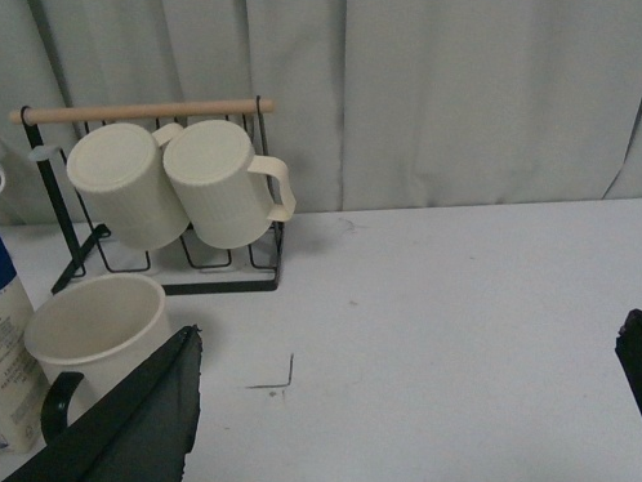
<question>I'm curious how wide the cup seen at (213, 168) is. Tell me briefly.</question>
<answer>I'd estimate 9 centimetres.</answer>
<question>Farther one, the rack or the cup seen at (213, 168)? Tell me briefly.</question>
<answer>I'd go with the rack.</answer>
